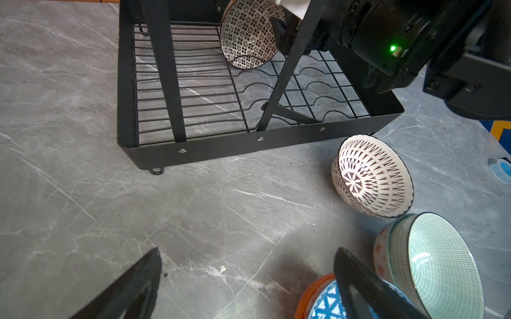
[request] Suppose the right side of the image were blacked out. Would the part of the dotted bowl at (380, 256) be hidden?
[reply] yes
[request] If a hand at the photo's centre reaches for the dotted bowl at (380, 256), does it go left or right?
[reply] right
